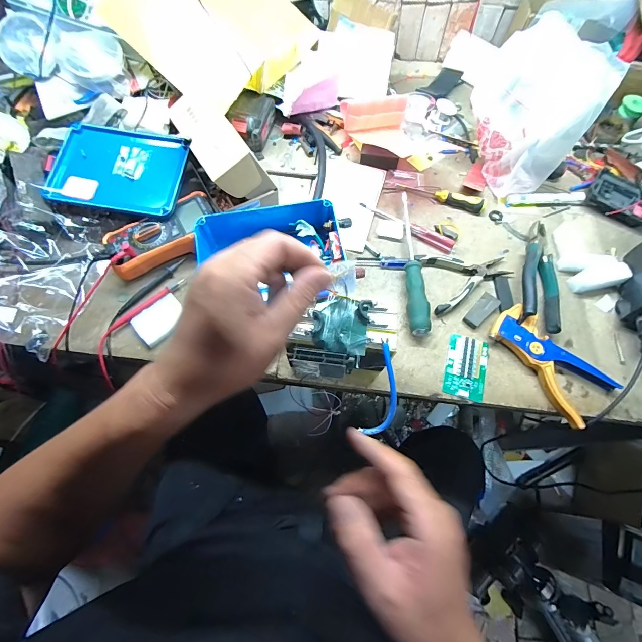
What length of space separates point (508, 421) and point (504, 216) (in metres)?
0.710

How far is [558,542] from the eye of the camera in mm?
804

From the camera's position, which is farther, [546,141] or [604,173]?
[604,173]

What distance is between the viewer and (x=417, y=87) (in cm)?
70.3

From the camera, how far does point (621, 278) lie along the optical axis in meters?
0.482

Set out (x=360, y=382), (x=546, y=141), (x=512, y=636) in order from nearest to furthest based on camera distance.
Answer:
(x=360, y=382)
(x=546, y=141)
(x=512, y=636)

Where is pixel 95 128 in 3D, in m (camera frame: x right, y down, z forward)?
(-0.380, -0.324, 0.540)

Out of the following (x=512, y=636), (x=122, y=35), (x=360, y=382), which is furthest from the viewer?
(x=512, y=636)

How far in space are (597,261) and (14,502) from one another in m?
0.739

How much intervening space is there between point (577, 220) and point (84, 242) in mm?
832

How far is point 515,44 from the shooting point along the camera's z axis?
485 mm

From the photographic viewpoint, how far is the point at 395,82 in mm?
704

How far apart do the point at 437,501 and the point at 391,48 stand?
0.809m

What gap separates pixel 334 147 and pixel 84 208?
0.444 meters

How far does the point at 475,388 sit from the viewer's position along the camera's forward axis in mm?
434

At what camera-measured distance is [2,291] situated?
465 millimetres

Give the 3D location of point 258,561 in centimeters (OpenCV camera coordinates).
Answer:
(-6.4, 24.7, 32.9)

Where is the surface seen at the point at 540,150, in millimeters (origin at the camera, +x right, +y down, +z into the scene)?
(349, -270, 509)

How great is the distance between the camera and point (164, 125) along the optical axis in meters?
0.587

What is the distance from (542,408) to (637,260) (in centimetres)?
28.6

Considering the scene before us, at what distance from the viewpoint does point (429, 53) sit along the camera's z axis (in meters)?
0.759

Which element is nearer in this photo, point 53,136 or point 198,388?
point 198,388
